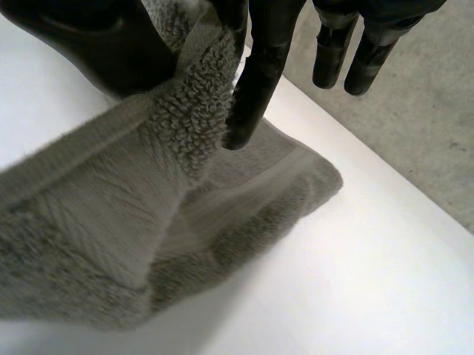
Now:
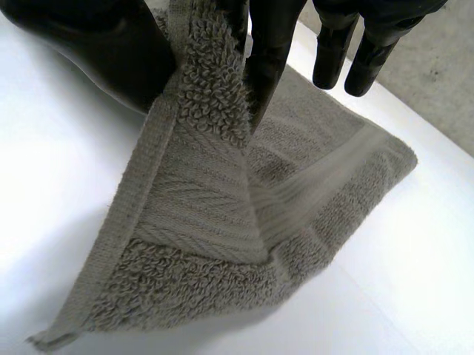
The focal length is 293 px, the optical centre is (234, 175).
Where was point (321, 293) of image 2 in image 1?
[226, 328]
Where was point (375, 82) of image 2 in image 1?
[310, 100]
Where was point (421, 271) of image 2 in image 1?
[338, 290]
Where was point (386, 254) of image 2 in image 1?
[302, 276]
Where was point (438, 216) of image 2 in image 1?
[359, 231]
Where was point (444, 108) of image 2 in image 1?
[370, 125]
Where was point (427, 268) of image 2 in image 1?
[344, 286]
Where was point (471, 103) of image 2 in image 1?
[391, 121]
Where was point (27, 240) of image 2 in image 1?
out of view
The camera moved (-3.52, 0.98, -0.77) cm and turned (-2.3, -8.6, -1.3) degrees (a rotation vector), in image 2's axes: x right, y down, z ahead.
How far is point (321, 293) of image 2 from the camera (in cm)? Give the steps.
Same point in image 1: (226, 328)
Lens distortion: small
Corrected for the turn = (226, 328) rotated by (2.3, 8.6, 1.3) degrees = (267, 314)
Parallax in x = 267 - 321 = -54 px
Pixels from centre = 267 - 234 = 33 px
Depth = (focal length * move right - pixels from centre * move ahead) / parallax = (293 * (-3.52) - 33 * (-0.77)) / (-54) = (-1031.36 - (-25.41)) / (-54) = -1005.95 / (-54) = 18.6 cm
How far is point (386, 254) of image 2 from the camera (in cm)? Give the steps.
Same point in image 1: (302, 276)
Lens distortion: small
Corrected for the turn = (302, 276) rotated by (2.3, 8.6, 1.3) degrees = (347, 269)
Parallax in x = 347 - 386 = -39 px
Pixels from centre = 347 - 234 = 113 px
Depth = (focal length * move right - pixels from centre * move ahead) / parallax = (293 * (-3.52) - 113 * (-0.77)) / (-39) = (-1031.36 - (-87.01)) / (-39) = -944.35 / (-39) = 24.2 cm
